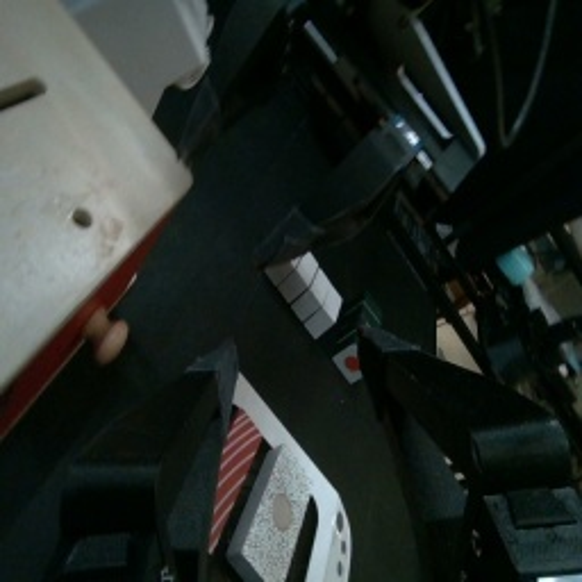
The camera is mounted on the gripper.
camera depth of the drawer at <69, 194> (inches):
6.5
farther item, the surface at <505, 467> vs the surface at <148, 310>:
surface at <148, 310>
